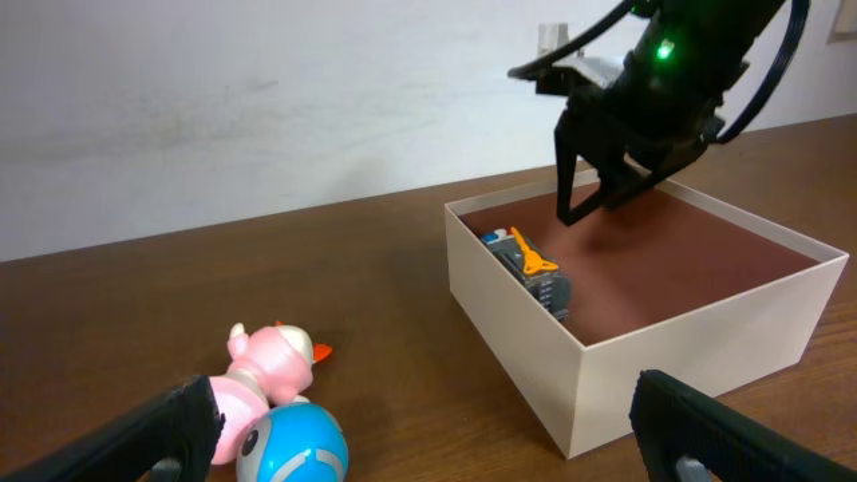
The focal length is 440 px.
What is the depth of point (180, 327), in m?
0.41
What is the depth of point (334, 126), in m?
0.58
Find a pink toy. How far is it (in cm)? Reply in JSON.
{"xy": [269, 372], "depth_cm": 29.8}
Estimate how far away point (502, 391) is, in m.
0.31
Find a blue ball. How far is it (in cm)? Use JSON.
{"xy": [292, 447], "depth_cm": 22.1}
